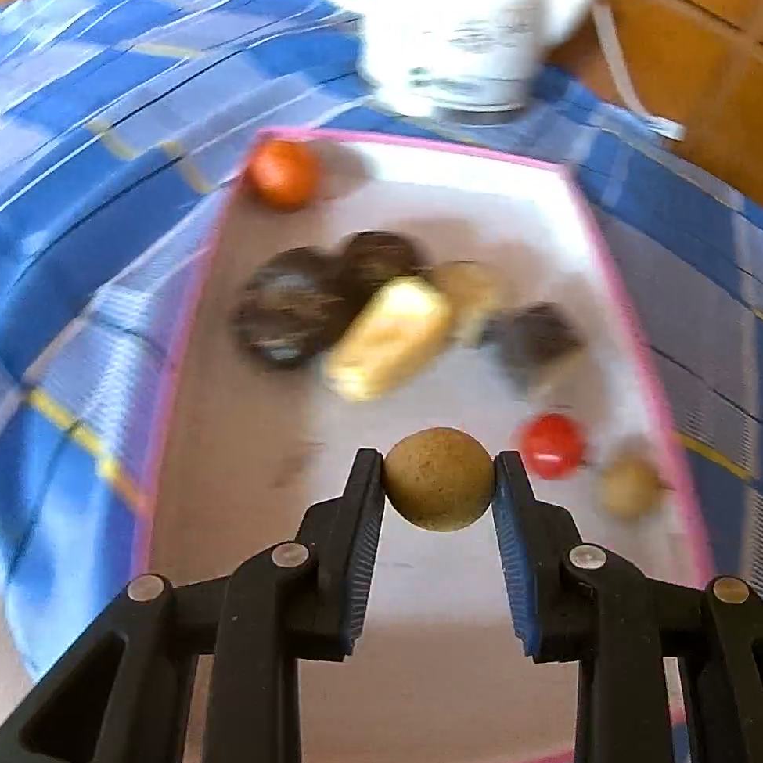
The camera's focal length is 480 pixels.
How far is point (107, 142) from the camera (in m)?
0.250
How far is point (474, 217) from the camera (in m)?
0.276
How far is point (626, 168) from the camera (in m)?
0.376
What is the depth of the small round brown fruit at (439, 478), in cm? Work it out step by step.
Real span ≈ 2.5 cm
Edge pixels: (439, 427), (439, 532)
Span in pixels = 532 - 427 = 105 px
Depth = focal length * real span / span in pixels = 480 * 2.5 / 105 = 11.4 cm
